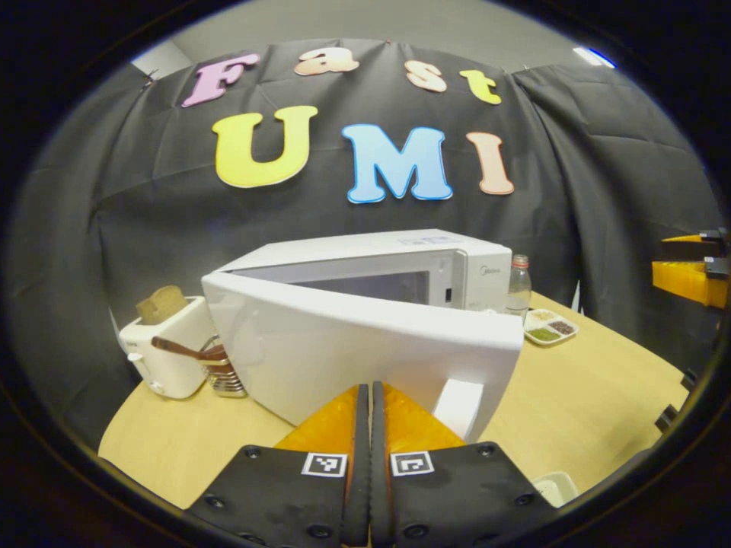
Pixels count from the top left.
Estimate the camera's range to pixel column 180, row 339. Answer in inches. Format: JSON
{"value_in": 14}

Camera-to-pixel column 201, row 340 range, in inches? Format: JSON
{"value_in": 17}

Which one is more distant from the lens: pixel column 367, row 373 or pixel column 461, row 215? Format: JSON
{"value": "pixel column 461, row 215"}

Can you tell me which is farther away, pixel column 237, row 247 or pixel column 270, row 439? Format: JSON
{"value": "pixel column 237, row 247"}

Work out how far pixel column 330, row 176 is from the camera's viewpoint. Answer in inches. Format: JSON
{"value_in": 28}

